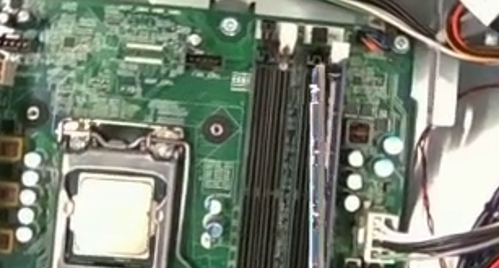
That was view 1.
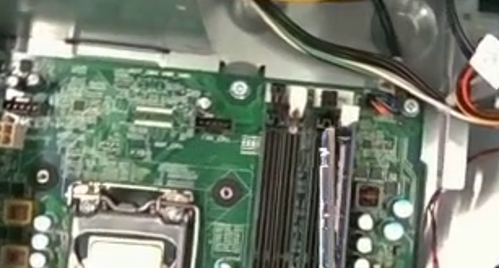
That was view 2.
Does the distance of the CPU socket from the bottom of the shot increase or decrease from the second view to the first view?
increase
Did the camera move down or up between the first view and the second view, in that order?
up
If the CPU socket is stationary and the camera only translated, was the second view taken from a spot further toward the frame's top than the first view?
yes
